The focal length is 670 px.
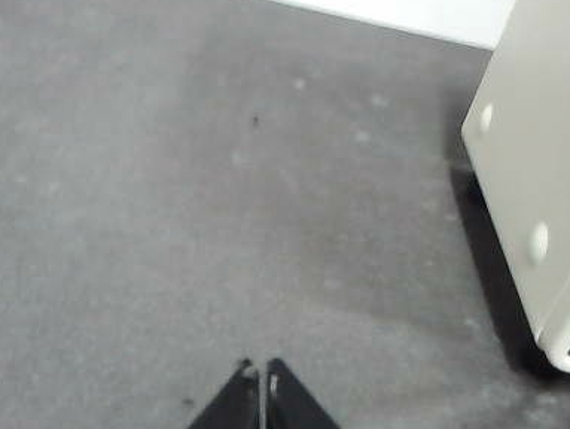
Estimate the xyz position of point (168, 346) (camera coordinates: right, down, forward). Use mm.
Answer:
(-49, 55, 281)

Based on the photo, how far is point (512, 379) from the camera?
0.308 meters

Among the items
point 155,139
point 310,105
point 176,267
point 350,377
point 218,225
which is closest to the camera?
point 350,377

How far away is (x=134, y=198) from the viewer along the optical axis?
0.363 metres

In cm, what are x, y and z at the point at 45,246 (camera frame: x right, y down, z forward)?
(-11.3, 1.5, 31.5)

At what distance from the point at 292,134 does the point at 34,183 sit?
0.181 m

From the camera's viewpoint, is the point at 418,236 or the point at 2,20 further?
the point at 2,20

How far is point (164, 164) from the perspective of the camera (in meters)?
0.399

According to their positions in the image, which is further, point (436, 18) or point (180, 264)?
point (436, 18)

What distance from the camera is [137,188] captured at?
0.371 m

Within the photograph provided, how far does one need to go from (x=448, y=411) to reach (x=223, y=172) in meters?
0.193

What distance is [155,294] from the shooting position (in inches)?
12.00

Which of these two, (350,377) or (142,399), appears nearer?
(142,399)

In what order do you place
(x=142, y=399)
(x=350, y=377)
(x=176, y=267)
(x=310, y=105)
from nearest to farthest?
(x=142, y=399) < (x=350, y=377) < (x=176, y=267) < (x=310, y=105)

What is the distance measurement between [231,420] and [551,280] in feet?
0.733

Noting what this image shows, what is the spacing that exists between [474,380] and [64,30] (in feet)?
1.343

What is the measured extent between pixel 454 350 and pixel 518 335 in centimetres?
4.1

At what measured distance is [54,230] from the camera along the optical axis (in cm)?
32.7

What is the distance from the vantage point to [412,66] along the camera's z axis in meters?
0.627

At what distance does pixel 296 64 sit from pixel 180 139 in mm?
183

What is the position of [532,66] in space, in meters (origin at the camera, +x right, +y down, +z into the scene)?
(0.126, -0.076, 0.352)

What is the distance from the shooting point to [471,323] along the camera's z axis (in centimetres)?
33.5

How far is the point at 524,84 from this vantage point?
0.357 meters
